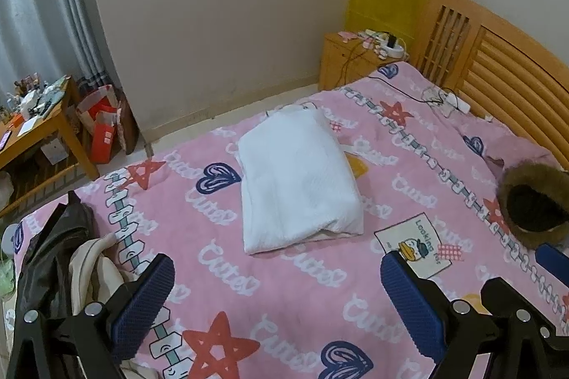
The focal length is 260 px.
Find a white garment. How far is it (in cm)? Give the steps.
Position in the image: (298, 179)
Endpoints: (240, 185), (350, 165)
Span in the image = √((350 - 240)² + (185 - 165)²) = 112 px
Actual span ≈ 27.2 cm
Depth = focal length · actual span / span in the image = 260 · 27.2 / 112 = 63.1 cm
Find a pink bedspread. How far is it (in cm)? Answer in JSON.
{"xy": [277, 300], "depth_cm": 48.9}
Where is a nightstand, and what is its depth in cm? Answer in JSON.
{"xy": [360, 54], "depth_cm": 119.6}
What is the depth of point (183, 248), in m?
0.549
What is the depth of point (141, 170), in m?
0.686
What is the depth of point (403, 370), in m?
0.385
